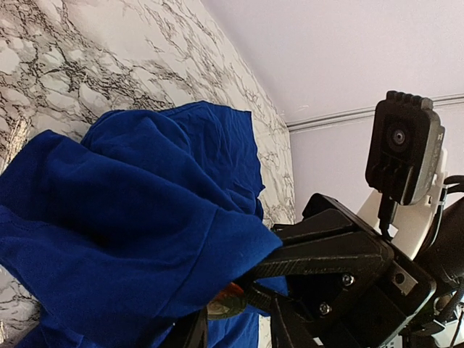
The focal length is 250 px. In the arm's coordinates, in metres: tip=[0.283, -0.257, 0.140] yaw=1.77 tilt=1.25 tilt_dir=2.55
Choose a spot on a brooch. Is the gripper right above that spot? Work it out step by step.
Brooch: at (228, 301)
Going straight down, the gripper lands at: (212, 303)
Offset right in the picture ≈ 0.002 m
Offset up in the picture ≈ 0.002 m
Picture right, in the arm's axes = (cos(yaw), sin(yaw)) = (cos(1.77), sin(1.77)) = (-0.198, 0.980)
Picture up, in the arm's axes = (-sin(yaw), cos(yaw)) = (-0.980, -0.198)
Move = offset right × picture right + offset up × picture up = 0.002 × (-0.198, 0.980) + 0.002 × (-0.980, -0.198) = (-0.002, 0.002) m
Target = tip + move = (0.283, -0.257) + (-0.002, 0.002) = (0.281, -0.255) m
Length of the move = √((-0.002)² + 0.002²) = 0.003 m
Lined up (within 0.02 m)? 0.003 < 0.02, so yes
